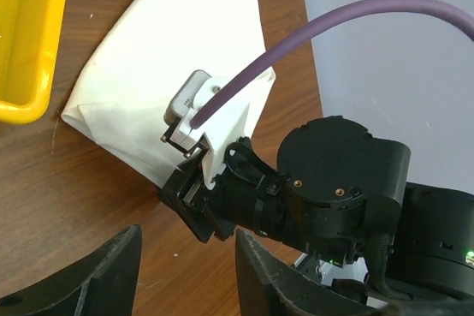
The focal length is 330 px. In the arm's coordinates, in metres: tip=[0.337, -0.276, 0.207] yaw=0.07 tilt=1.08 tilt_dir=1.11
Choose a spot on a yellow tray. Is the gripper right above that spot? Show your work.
Yellow tray: at (3, 104)
Where the gripper would land: (38, 210)
Gap right in the picture ≈ -0.044 m
Gap up in the picture ≈ 0.072 m
Picture right, in the arm's axes = (cos(yaw), sin(yaw)) = (cos(0.07), sin(0.07)) = (0.998, 0.070)
Picture up, in the arm's axes = (-sin(yaw), cos(yaw)) = (-0.070, 0.998)
Move = gap right * picture right + gap up * picture up = -0.044 * (0.998, 0.070) + 0.072 * (-0.070, 0.998) = (-0.049, 0.069) m
Target = tip + move = (0.337, -0.276) + (-0.049, 0.069) = (0.288, -0.207) m
Distance to move = sqrt((-0.049)^2 + 0.069^2) = 0.085 m
Lined up (within 0.02 m)? 0.085 >= 0.02, so no
